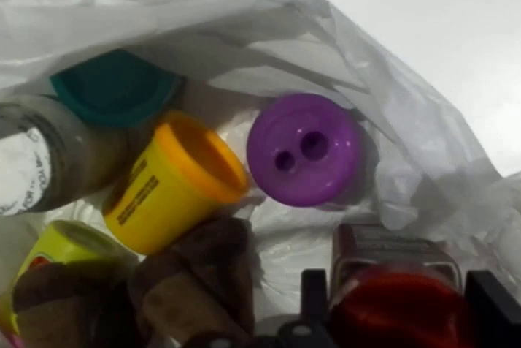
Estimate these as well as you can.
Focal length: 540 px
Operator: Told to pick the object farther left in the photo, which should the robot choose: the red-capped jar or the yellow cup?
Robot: The yellow cup
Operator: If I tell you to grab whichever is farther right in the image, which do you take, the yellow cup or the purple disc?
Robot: The purple disc
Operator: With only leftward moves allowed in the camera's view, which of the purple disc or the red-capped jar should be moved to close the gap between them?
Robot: The red-capped jar
